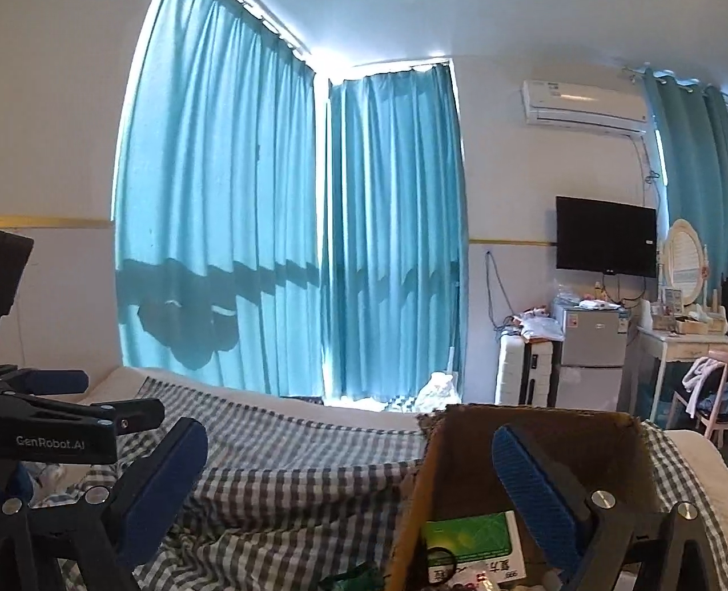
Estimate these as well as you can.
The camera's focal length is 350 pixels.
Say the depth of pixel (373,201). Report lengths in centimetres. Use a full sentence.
In this image, the depth of pixel (373,201) is roughly 233 cm.
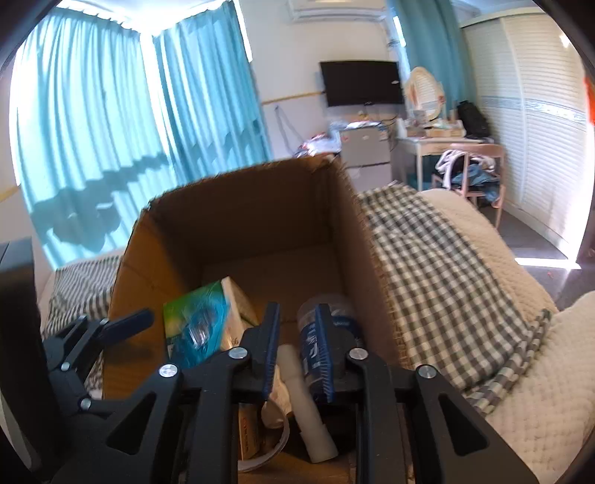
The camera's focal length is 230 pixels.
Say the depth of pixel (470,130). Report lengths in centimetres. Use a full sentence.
In this image, the depth of pixel (470,130) is roughly 150 cm.
